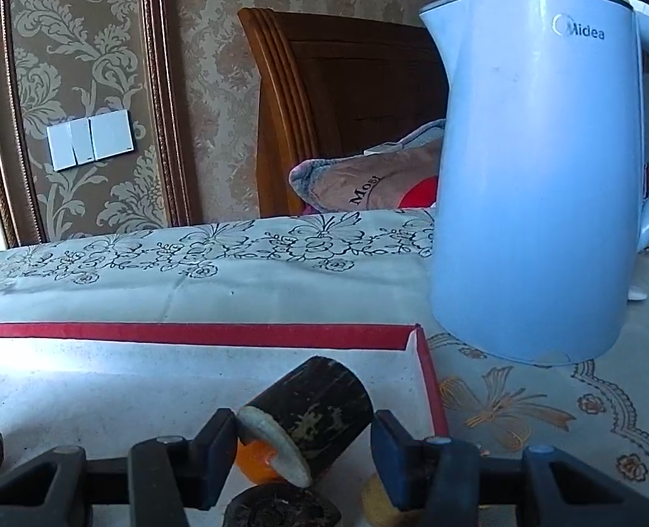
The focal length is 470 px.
Seen from the camera, of the embroidered tablecloth @ (192,265) and the light blue Midea kettle @ (539,189) the further one is the embroidered tablecloth.
The camera is separated from the surface at (409,53) by 144.6 cm.
The range from the camera to the surface at (604,462) is 18.4 cm.
As the crow flies, the embroidered tablecloth @ (192,265) to the light blue Midea kettle @ (539,189) is 31.4 cm.
